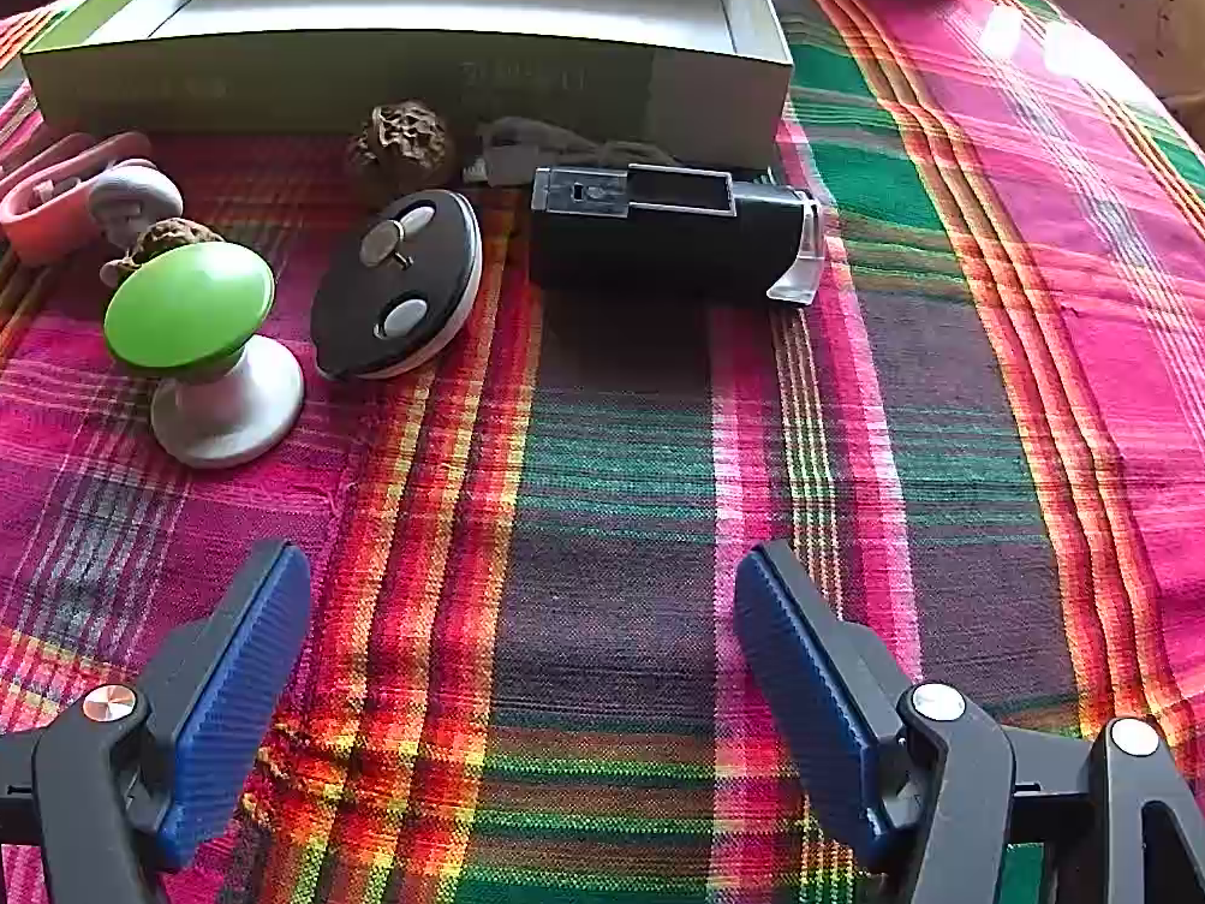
- Is a rightward sweep from the image centre the one that risks meeting the round black remote?
- No
- If the round black remote tows the black cylinder seen at (670, 232) behind it, which way is the pair heading in the image, right or left?
- Left
- Say someone nudges the walnut straight away from the middle of the picture. Would it slide right or left?
- Left
- In photo terms, if a rope tied to the green-topped knob is pulled rightwards, does the green-topped knob move away from the centre or toward the centre?
- Toward the centre
- Which way should the camera pan to push the walnut further from the centre of the view, left or right?
- Right
